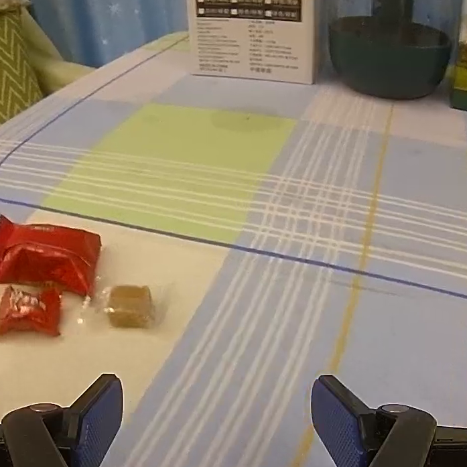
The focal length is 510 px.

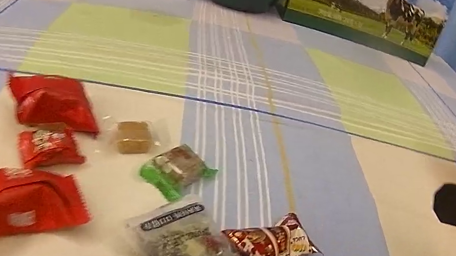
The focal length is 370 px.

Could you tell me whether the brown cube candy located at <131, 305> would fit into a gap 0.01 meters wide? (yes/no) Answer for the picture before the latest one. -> no
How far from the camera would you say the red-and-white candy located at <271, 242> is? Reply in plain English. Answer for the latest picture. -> 0.185 meters or so.
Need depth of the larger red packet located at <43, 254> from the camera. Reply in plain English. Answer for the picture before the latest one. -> It's about 0.262 meters away.
